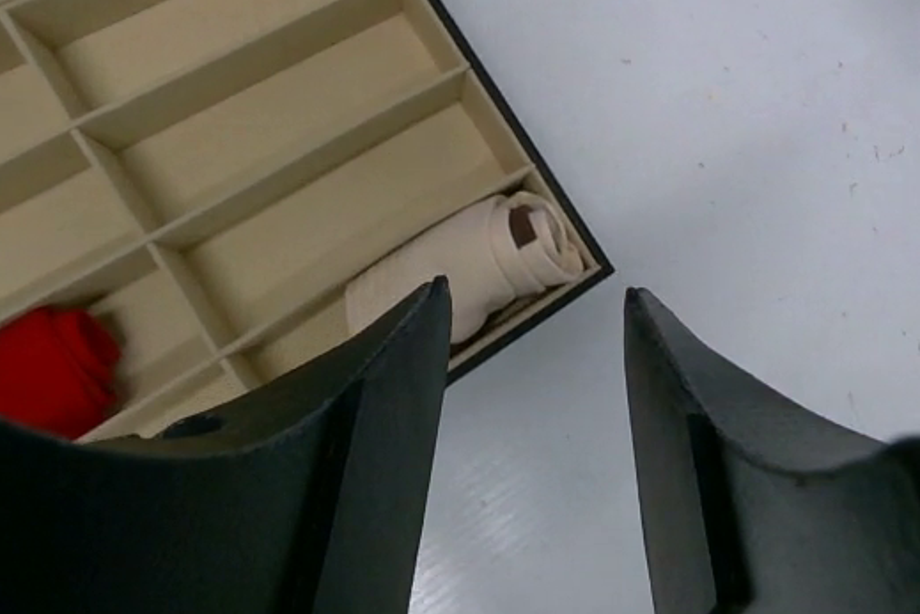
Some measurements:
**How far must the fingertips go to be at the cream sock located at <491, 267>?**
Right now, the cream sock located at <491, 267> is 16.1 cm from the gripper tips.

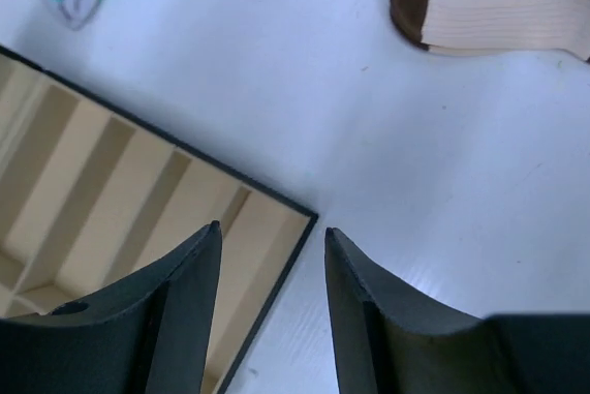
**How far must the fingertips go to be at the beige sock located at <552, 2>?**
Right now, the beige sock located at <552, 2> is 34.9 cm from the gripper tips.

